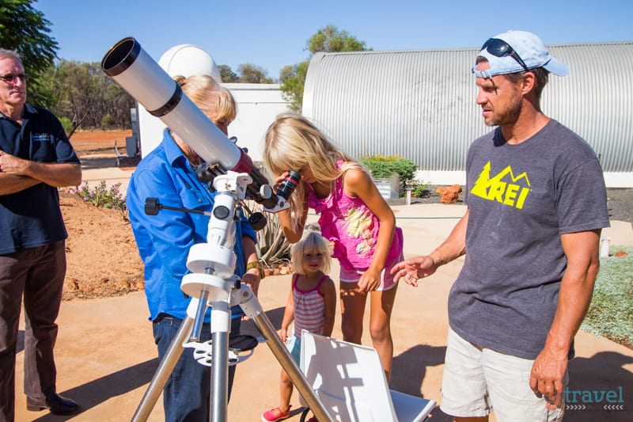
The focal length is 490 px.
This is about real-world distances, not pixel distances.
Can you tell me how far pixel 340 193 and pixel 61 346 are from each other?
2875 mm

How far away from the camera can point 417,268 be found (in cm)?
238

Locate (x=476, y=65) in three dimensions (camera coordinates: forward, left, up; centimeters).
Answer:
(204, -67, 61)

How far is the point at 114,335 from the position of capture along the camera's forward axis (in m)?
4.28

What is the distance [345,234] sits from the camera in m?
2.86

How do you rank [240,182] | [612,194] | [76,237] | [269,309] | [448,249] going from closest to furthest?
1. [240,182]
2. [448,249]
3. [269,309]
4. [76,237]
5. [612,194]

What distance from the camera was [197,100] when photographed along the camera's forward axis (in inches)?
78.0

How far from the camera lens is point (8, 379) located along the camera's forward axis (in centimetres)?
269

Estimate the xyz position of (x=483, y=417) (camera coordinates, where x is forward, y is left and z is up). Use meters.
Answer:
(2.25, -0.77, -0.95)

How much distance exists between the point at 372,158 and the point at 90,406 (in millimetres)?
11764

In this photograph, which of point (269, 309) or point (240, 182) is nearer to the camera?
point (240, 182)

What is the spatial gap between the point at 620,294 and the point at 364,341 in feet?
9.47

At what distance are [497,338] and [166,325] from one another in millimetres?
1365

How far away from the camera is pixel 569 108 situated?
15.5 metres

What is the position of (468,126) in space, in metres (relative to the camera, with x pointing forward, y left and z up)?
(16.03, -5.01, 2.79)

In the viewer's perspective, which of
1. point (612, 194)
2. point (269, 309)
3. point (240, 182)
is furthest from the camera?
point (612, 194)

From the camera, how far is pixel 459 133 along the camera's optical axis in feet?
52.9

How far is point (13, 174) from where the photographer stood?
272cm

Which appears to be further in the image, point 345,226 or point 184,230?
point 345,226

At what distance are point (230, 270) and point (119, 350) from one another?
9.92 feet

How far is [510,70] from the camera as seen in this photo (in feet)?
6.21

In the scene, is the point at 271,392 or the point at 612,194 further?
the point at 612,194

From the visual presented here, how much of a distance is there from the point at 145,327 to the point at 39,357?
1407 mm
